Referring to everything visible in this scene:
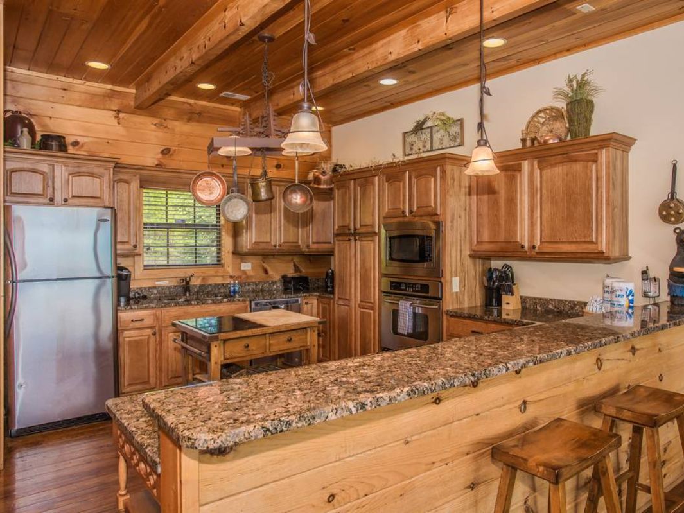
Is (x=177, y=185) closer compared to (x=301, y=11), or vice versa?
(x=301, y=11)

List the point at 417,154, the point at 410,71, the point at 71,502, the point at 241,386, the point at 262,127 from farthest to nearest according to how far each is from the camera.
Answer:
the point at 417,154, the point at 410,71, the point at 262,127, the point at 71,502, the point at 241,386

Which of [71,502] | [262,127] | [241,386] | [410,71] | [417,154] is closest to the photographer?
[241,386]

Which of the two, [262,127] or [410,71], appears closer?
[262,127]

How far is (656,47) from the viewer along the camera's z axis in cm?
327

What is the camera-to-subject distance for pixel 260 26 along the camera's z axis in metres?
3.37

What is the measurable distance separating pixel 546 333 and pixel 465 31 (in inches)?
75.2

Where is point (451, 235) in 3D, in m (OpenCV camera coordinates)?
(0.89, -0.17, 4.08)

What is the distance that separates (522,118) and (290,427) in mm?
3594

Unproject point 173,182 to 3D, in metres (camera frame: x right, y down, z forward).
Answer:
(-1.71, -0.76, 5.21)

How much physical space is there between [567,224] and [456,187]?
3.15ft

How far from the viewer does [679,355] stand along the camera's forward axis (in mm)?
2880

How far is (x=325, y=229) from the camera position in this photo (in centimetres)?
574

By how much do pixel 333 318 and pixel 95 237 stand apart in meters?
2.35

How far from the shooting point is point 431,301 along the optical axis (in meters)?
4.12

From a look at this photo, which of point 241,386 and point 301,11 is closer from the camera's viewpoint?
point 241,386

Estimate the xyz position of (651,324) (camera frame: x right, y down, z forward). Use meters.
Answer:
(1.50, 0.33, 2.41)

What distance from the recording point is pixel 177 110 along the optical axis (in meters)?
5.18

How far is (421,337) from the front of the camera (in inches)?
167

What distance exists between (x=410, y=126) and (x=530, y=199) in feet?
5.76

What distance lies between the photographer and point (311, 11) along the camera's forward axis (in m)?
3.13

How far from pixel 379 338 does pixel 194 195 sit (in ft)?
6.70

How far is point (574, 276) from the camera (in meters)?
3.77
